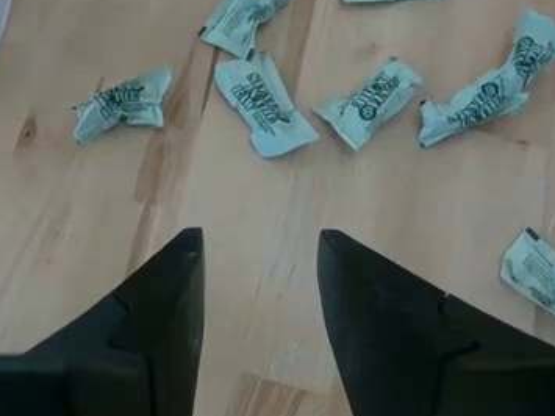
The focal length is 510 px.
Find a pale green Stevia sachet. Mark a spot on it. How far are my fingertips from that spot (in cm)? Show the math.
Where the fingertips would meet: at (263, 251), depth ≈ 11.0 cm
Pale green Stevia sachet: at (357, 113), depth ≈ 24.9 cm
Ahead = object depth - fingertip depth = 24.9 - 11.0 = 13.9 cm
Right of the fingertips ≈ 5.9 cm
Down from the fingertips ≈ -4.3 cm
Straight-line distance = √(ahead² + right² + down²) = √(13.9² + 5.9² + (-4.3)²) = 15.7 cm
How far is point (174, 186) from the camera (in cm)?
24.8
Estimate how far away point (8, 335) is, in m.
0.229
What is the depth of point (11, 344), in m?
0.228
